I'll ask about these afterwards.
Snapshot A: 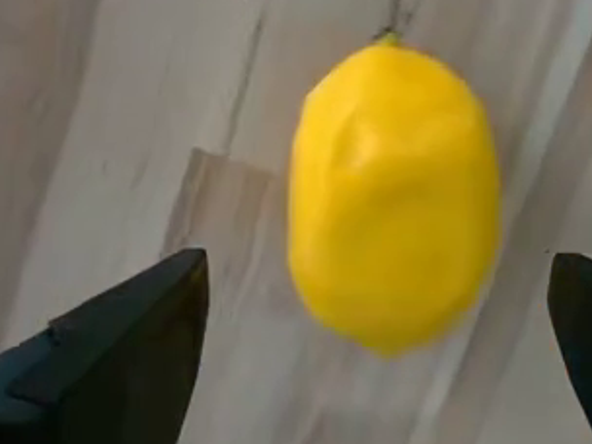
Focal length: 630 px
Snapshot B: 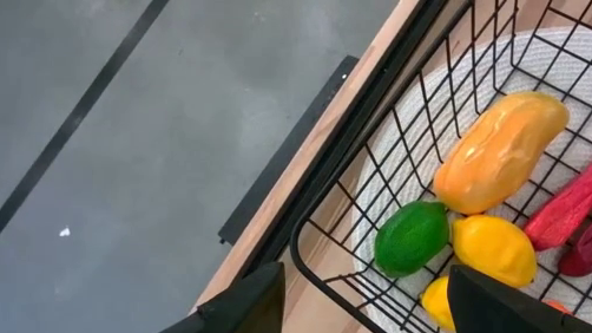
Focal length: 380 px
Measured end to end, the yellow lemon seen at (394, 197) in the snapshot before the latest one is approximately 7.9 centimeters.
